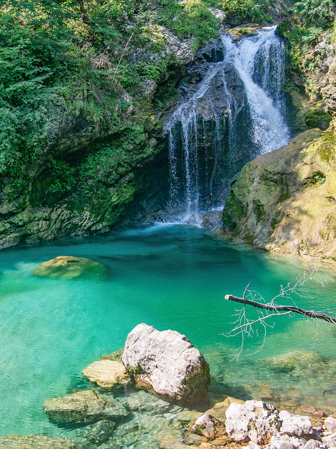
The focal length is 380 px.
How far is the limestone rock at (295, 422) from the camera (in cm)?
380.7
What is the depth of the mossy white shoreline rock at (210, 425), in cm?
403.9
